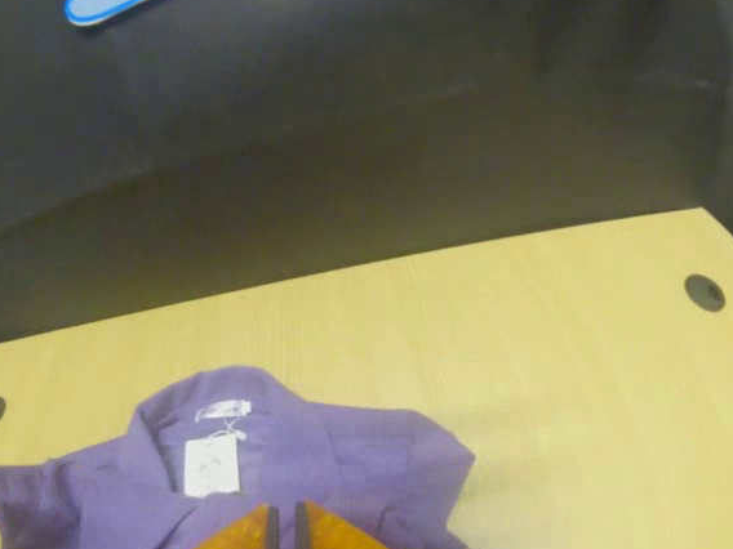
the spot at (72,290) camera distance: 43.3 centimetres
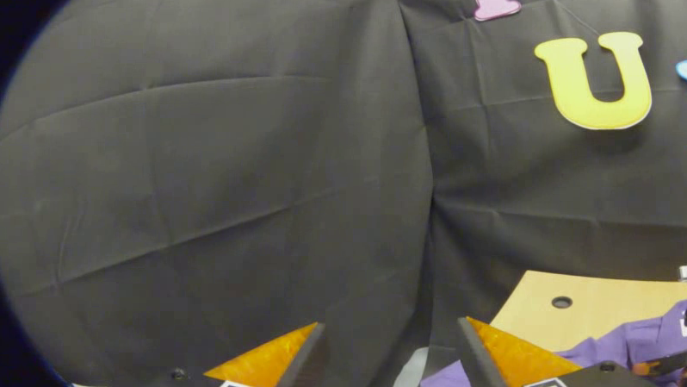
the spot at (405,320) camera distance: 106.5 centimetres
